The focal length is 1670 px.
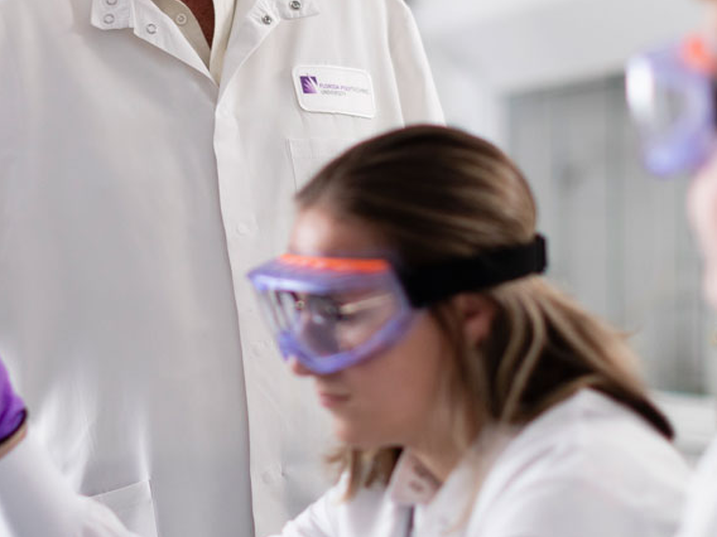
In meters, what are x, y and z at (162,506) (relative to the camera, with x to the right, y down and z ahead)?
(-0.24, 0.29, 2.05)

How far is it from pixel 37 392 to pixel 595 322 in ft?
2.68

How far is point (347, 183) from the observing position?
146 cm

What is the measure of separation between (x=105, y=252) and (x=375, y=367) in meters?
0.71

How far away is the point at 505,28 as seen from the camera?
5.44m

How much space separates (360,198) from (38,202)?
0.73 metres

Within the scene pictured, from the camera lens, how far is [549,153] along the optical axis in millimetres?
5848

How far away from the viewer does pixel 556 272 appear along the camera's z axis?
5967 mm

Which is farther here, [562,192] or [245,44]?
[562,192]

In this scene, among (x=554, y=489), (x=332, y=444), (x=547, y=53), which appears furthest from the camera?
(x=547, y=53)

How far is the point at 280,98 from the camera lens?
7.01 ft

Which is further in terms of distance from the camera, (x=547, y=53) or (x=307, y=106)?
(x=547, y=53)

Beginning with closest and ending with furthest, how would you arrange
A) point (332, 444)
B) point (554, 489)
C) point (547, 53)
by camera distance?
point (554, 489) < point (332, 444) < point (547, 53)

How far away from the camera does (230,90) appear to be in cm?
210

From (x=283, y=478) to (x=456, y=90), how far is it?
4.08 metres

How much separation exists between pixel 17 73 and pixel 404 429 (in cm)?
86

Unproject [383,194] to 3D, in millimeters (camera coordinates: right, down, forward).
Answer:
(21, -63, 1431)

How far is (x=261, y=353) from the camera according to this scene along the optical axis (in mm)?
2051

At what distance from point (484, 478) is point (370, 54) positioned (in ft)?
3.00

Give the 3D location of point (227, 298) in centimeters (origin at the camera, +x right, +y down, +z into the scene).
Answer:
(-16, 4, 208)

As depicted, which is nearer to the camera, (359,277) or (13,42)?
(359,277)

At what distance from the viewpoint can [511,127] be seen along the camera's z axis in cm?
589

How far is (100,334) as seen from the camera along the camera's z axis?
6.68 feet
